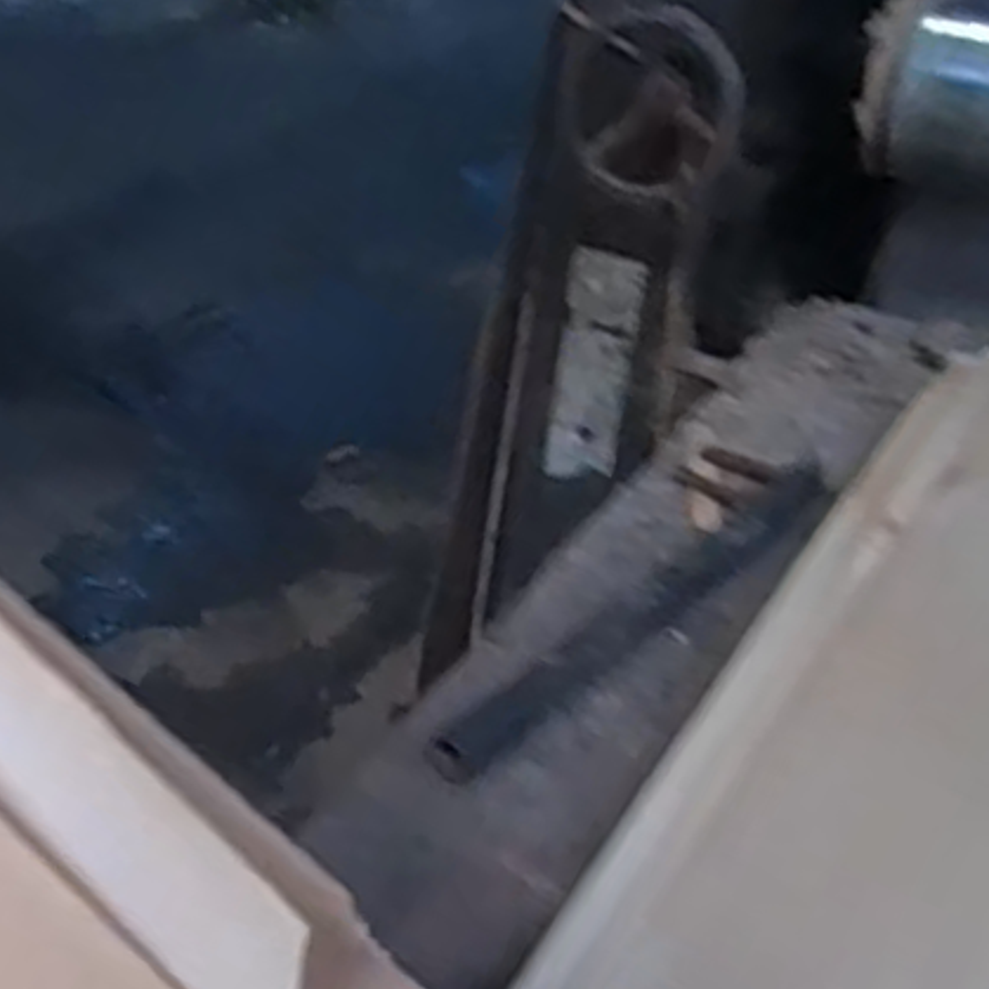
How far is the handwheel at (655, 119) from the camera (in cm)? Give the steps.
Edges: (662, 4), (662, 202)
Physical span: about 17.5 cm
Span in the image = 202 - 4 = 198 px
Focal length: about 1340 px
Depth = focal length * physical span / span in the image = 1340 * 17.5 / 198 = 118.4 cm
